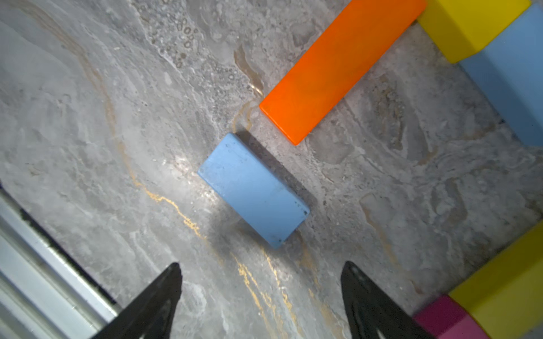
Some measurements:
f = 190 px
* **the long orange block at x=370, y=24 L/R:** Right.
* **L/R of the yellow block at x=462, y=25 w.r.t. gripper:** Right.
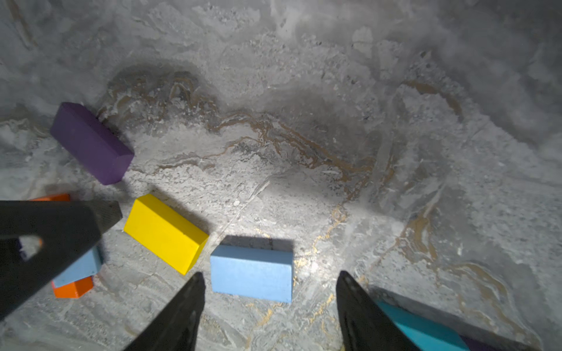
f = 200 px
* **the light blue block at x=248, y=272 L/R:** Left.
* **L/R of the yellow block at x=155, y=224 w.r.t. gripper:** Left.
